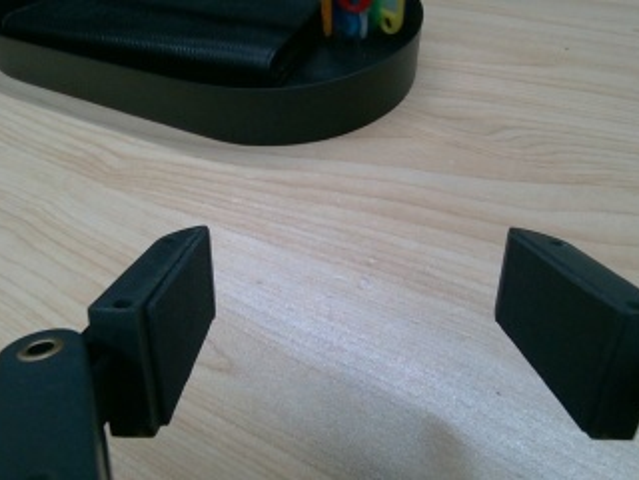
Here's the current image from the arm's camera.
From where this photo was taken, how far away is point x=508, y=111?
=> 21.9cm.
Depth-wise, point x=634, y=193 or point x=120, y=455: which comes first?
=> Point x=120, y=455.
How far from the camera would you say point x=594, y=445 is?
=> 11.8cm.
Estimate depth: point x=114, y=309.
=> 6.7cm.
how far is point x=364, y=321 from point x=634, y=193 in real life
=> 12.9cm.
